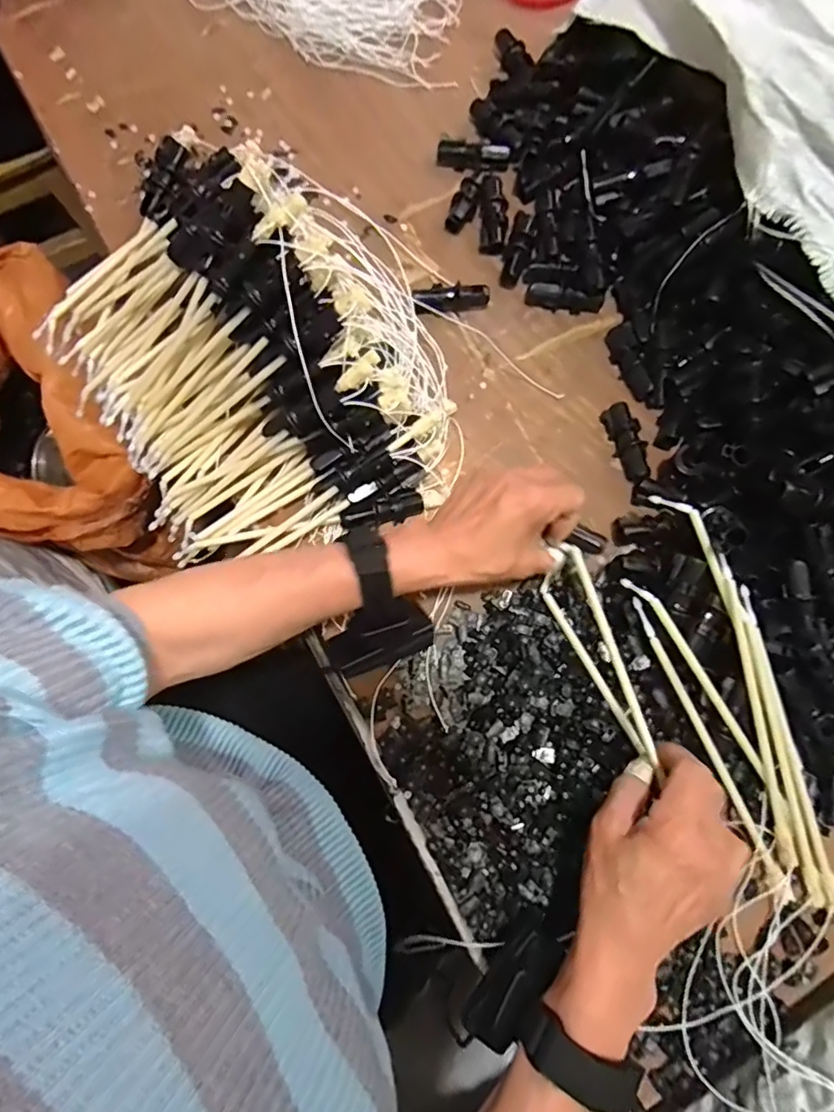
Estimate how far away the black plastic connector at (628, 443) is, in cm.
47.0
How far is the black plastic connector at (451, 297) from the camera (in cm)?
49.1
